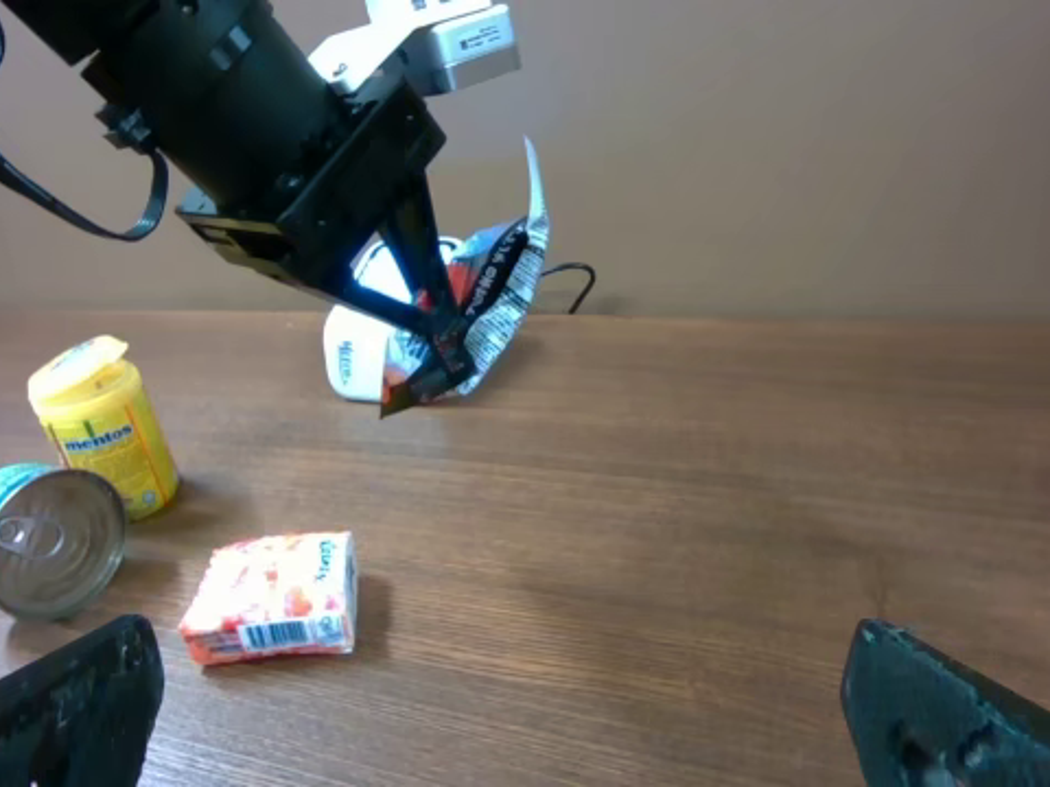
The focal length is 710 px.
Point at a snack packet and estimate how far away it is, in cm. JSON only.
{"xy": [274, 608], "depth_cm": 30.9}
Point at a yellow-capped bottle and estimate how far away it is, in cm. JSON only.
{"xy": [88, 401], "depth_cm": 38.0}
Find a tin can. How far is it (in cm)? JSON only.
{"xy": [36, 523], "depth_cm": 33.7}
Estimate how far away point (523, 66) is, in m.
0.556
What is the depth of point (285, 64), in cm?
21.7
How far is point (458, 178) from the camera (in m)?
0.616
